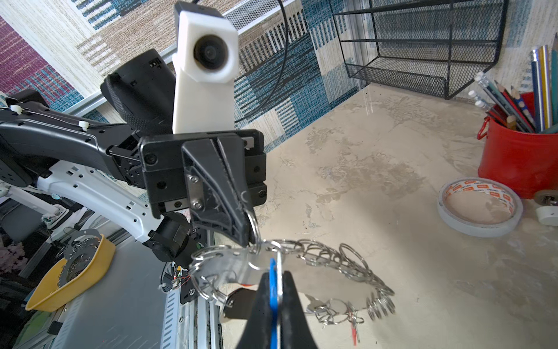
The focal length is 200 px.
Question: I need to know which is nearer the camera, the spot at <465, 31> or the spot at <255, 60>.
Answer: The spot at <465, 31>

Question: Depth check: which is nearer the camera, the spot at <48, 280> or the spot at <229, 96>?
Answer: The spot at <229, 96>

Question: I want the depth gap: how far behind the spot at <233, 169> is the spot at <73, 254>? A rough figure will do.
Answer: 0.57 meters

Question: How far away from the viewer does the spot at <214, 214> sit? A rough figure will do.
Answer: 0.14 meters

